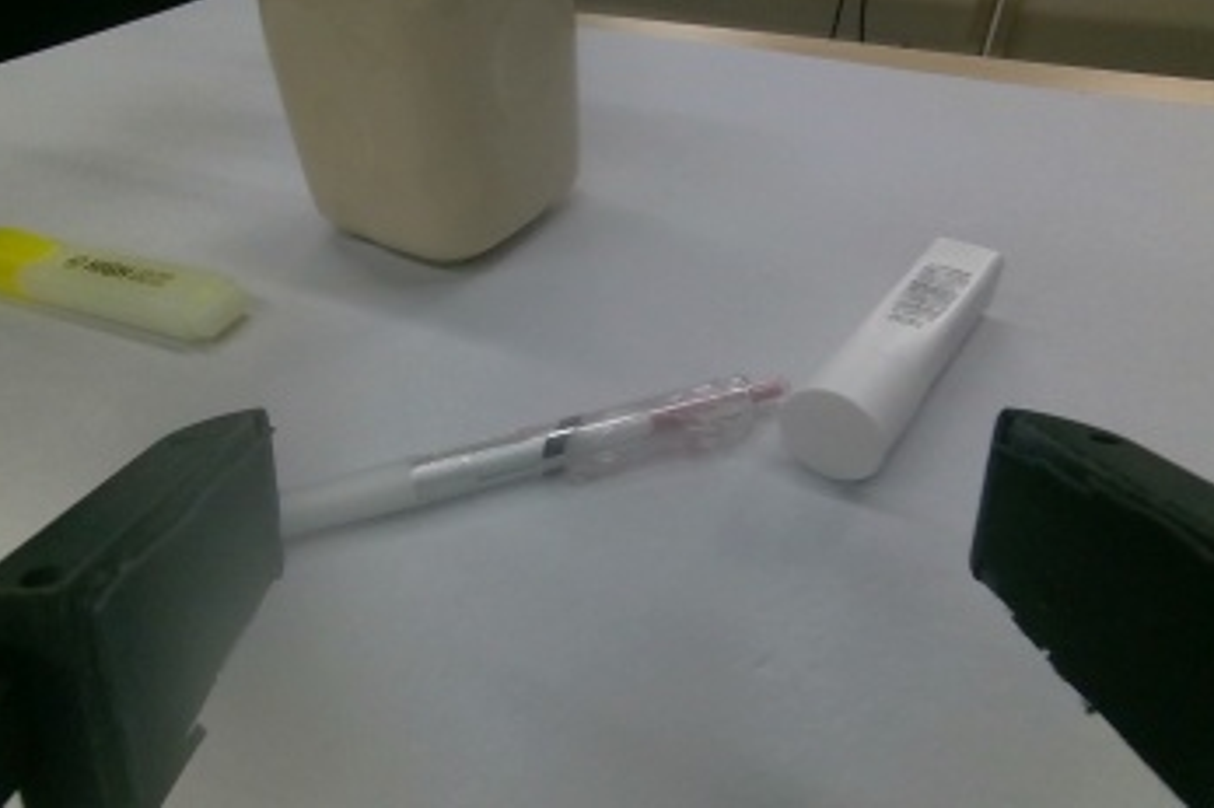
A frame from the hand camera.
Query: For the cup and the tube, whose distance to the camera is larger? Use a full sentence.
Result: Comparing the tube and the cup, the more distant object is the cup.
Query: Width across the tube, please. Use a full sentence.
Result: Side to side, the width of the tube is about 23 millimeters.
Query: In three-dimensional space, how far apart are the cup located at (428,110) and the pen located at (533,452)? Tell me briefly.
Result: Straight-line distance, the cup to the pen: 106 millimeters.
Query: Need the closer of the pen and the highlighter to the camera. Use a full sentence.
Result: In the depth comparison of the pen and the highlighter, the closer one is the pen.
